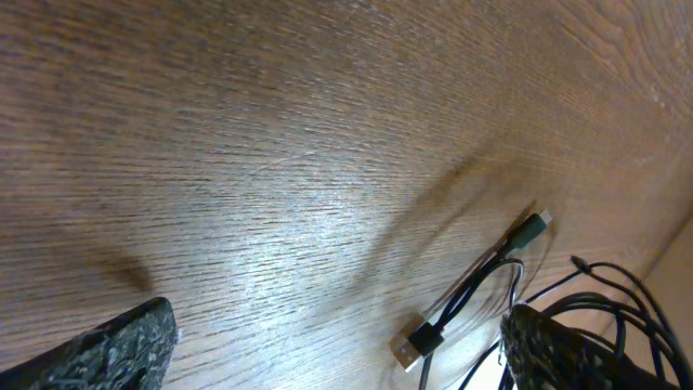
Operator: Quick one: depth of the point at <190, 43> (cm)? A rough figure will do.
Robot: 8
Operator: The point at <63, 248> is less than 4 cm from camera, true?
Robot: no
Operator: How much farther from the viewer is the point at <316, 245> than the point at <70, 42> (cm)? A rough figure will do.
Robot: 6
